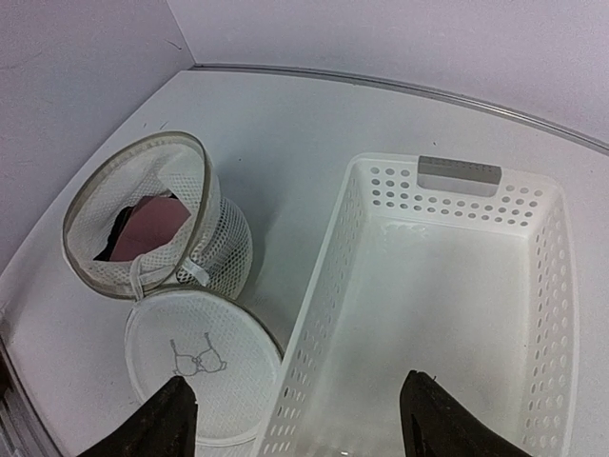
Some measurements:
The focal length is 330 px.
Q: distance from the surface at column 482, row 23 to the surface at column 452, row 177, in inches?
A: Around 11.1 inches.
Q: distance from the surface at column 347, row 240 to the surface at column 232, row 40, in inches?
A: Around 22.8 inches.
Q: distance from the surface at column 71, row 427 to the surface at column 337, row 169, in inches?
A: Around 18.8 inches.
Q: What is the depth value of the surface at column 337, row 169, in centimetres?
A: Around 41.0 centimetres.
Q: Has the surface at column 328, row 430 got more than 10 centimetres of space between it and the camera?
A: Yes.
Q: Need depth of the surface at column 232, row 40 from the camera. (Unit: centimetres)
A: Around 63.7 centimetres.
